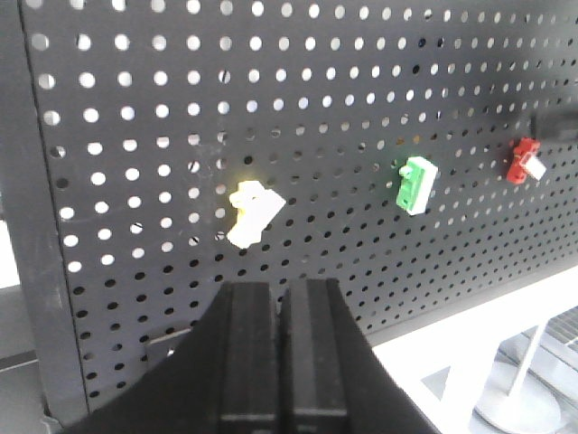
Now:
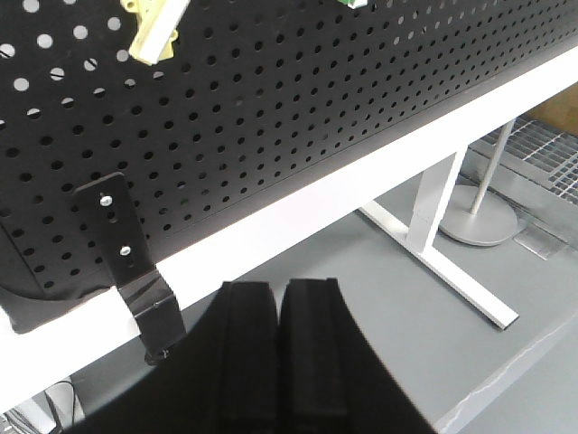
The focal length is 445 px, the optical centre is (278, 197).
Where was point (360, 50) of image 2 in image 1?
[413, 242]
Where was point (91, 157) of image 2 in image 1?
[171, 314]
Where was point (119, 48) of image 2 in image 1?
[219, 230]
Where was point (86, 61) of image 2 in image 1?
[191, 239]
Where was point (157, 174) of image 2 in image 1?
hidden
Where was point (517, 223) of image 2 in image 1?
[560, 416]
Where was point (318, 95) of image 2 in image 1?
[371, 276]
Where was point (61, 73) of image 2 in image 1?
[170, 246]
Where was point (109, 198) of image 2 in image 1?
hidden
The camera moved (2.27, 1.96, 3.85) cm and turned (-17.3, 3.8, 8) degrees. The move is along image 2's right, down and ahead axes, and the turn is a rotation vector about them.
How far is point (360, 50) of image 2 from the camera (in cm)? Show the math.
In image 1: (413, 242)
Lens distortion: small
Without the rotation = (413, 242) rotated by (17.3, -3.8, -8) degrees = (379, 90)
Shift in y = 90 − 50 = 40 px
Pixels from centre = 90 − 197 = -107 px
Depth = (focal length × move down − pixels from centre × move ahead) ÷ shift = (445 × 1.96 − (-107) × 3.85) ÷ 40 = (872.2 − (-411.95)) ÷ 40 = 1284.15 ÷ 40 = 32.1 cm
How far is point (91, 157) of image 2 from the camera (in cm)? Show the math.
In image 1: (171, 314)
Lens distortion: small
Without the rotation = (171, 314) rotated by (17.3, -3.8, -8) degrees = (152, 194)
Shift in x = 152 − 91 = 61 px
Pixels from centre = 152 − 278 = -126 px
Depth = (focal length × move right − pixels from centre × move ahead) ÷ shift = (445 × 2.27 − (-126) × 3.85) ÷ 61 = (1010.15 − (-485.1)) ÷ 61 = 1495.25 ÷ 61 = 24.5 cm
